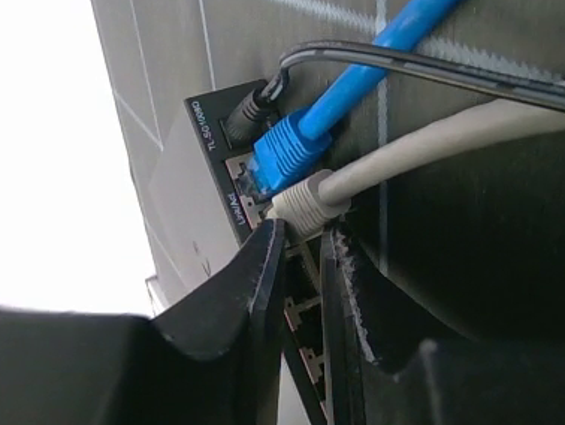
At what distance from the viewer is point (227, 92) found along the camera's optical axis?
15.9 cm

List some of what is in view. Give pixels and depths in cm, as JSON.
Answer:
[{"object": "black round plug", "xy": [245, 121], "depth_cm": 15.2}, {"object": "grey plug", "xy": [316, 201], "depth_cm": 13.1}, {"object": "blue plug", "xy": [290, 150], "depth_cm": 13.3}]

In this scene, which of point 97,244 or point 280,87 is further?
point 97,244

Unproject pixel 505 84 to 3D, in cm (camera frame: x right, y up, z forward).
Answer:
(3.1, 1.8, 7.8)

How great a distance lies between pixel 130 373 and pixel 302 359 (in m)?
0.12

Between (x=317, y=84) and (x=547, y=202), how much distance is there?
0.226 ft

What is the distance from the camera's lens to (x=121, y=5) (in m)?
0.30

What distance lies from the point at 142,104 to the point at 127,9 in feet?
0.19

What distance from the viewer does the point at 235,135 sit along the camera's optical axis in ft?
0.51

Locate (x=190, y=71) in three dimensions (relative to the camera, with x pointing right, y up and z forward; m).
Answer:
(-0.037, 0.057, 0.233)

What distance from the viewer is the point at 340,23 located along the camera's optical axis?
0.406ft

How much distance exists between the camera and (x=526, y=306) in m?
0.10

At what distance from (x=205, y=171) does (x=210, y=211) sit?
16mm

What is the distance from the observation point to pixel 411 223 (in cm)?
12.5

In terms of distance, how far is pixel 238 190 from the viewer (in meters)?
0.15

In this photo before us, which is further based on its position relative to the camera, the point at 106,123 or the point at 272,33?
the point at 106,123

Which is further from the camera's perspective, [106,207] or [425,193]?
[106,207]

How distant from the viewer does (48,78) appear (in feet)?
1.46
